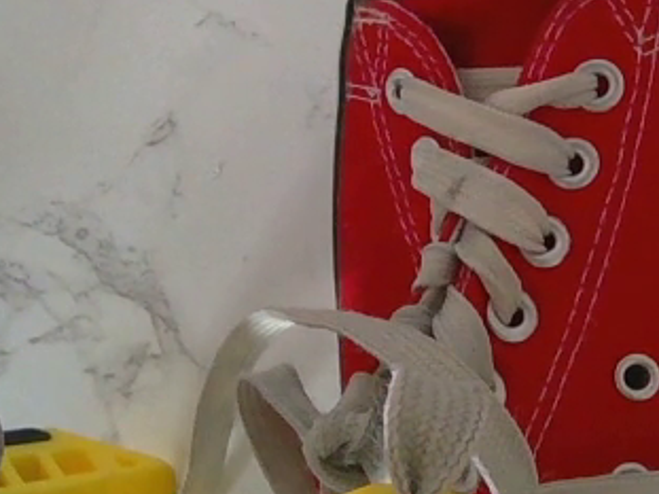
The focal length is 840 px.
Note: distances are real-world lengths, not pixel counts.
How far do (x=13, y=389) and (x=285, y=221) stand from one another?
0.392 feet

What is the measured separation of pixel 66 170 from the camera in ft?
0.938

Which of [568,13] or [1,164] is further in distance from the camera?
[1,164]

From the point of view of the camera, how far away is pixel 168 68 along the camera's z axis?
26.6 centimetres

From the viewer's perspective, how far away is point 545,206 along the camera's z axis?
15.3 cm

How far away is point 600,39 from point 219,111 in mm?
132

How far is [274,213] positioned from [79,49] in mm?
103

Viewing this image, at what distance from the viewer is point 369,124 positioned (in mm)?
188

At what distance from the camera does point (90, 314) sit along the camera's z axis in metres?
0.273

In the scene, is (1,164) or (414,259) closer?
(414,259)

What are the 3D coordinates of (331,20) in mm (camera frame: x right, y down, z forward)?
(1, -64, 234)

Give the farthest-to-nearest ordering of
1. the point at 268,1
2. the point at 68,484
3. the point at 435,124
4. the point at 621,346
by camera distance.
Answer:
the point at 268,1, the point at 68,484, the point at 435,124, the point at 621,346

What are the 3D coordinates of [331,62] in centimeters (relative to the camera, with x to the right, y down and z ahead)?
(0.1, -5.2, 23.3)

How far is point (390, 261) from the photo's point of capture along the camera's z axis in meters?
0.183

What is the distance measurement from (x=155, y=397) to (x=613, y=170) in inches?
6.26

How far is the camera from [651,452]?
0.479 feet

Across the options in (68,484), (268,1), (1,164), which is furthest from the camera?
(1,164)

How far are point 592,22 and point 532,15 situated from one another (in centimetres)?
1.3

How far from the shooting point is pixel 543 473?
5.81 inches

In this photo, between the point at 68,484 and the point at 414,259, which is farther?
the point at 68,484

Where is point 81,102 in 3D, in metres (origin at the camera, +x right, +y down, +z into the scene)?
(-0.082, -0.048, 0.285)

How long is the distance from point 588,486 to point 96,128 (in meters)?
0.199

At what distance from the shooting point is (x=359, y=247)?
0.188m
